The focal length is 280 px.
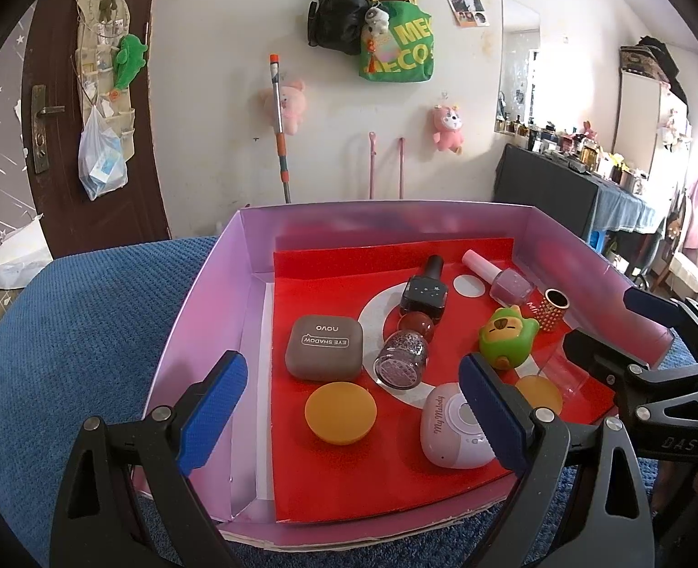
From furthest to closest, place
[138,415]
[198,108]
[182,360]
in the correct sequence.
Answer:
[198,108]
[138,415]
[182,360]

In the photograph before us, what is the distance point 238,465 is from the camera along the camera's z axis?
121mm

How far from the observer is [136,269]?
267mm

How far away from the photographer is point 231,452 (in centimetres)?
12.7

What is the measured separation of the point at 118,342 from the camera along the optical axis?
17.9cm

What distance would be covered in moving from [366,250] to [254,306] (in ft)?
0.359

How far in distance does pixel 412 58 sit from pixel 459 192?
0.771 metres

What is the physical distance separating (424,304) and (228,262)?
14.9 cm

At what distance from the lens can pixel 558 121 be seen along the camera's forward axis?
46.46 inches

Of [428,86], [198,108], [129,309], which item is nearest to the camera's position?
[129,309]

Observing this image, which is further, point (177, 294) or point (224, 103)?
point (224, 103)

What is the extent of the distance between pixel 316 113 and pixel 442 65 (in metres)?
0.660

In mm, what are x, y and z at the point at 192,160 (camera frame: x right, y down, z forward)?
(-745, -583, 1092)

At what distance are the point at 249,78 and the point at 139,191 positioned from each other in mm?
688

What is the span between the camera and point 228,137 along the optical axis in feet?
3.503

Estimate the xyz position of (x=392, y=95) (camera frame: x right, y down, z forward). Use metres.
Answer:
(0.197, -0.855, 1.063)

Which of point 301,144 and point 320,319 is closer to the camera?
point 320,319

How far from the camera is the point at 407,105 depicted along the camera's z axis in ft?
3.599

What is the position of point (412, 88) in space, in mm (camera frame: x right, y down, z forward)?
(293, -901, 1047)

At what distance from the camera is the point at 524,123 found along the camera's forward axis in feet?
3.822

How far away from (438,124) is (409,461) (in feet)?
4.433

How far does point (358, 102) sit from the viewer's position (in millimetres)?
1067

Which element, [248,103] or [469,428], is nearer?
[469,428]
